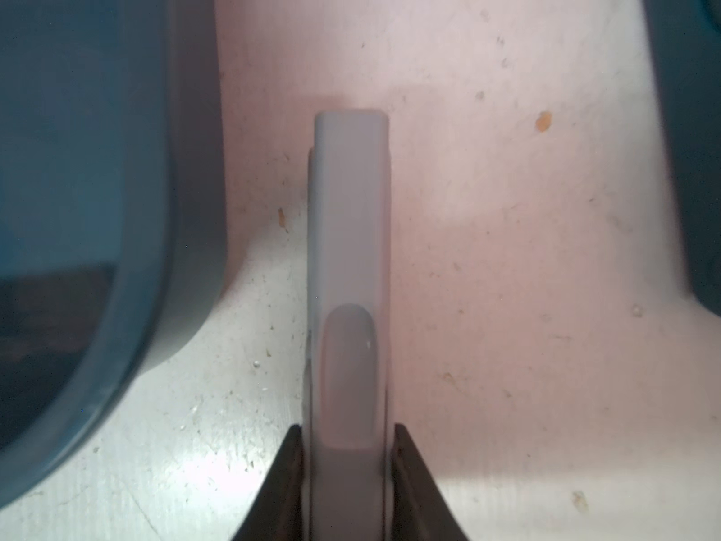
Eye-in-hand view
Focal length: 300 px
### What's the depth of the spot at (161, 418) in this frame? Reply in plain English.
Somewhere near 11.6 centimeters.

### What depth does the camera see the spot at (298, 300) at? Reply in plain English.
I'd say 11.8 centimeters.

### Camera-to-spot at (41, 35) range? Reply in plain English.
Its depth is about 10.9 centimeters.

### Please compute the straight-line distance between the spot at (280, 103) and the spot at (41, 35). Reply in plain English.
About 9.2 centimeters apart.

